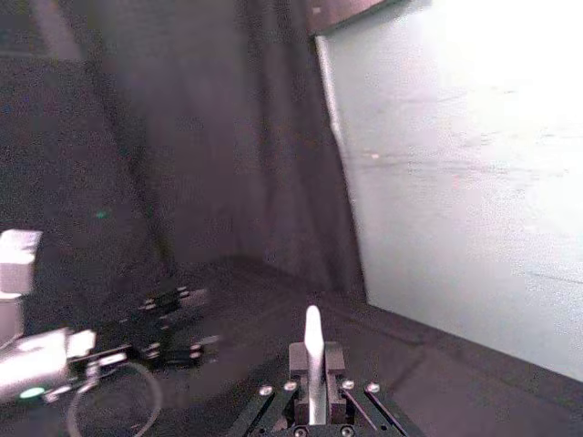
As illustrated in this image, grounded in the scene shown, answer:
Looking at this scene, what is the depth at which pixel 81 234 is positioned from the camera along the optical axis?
73.6 cm

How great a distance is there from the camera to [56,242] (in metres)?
0.715

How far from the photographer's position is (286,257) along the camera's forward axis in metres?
0.951

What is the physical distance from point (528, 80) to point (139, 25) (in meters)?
0.713

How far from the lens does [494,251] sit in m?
0.689

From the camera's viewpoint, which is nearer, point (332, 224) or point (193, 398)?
point (193, 398)

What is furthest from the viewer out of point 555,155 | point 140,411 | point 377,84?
point 377,84

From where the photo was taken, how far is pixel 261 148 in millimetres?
869

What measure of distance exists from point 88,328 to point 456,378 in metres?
0.670

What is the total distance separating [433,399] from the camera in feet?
1.234

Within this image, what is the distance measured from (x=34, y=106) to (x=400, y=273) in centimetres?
85.3

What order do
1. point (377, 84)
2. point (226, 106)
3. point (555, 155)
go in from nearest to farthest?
point (555, 155)
point (377, 84)
point (226, 106)

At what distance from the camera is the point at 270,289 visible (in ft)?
2.266

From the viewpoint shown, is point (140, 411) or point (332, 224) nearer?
point (140, 411)

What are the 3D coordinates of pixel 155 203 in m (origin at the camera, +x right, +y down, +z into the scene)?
(-0.305, -0.035, 0.804)

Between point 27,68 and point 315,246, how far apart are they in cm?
71.3

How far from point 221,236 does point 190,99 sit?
1.078 feet

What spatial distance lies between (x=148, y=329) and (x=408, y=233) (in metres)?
0.620

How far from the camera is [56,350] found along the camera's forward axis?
353mm

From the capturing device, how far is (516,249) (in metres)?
0.656

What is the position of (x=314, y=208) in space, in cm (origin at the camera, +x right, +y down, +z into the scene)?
(6.1, -2.6, 92.7)

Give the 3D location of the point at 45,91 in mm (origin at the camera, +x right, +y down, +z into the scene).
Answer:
(-454, -236, 656)

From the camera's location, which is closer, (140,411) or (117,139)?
(140,411)
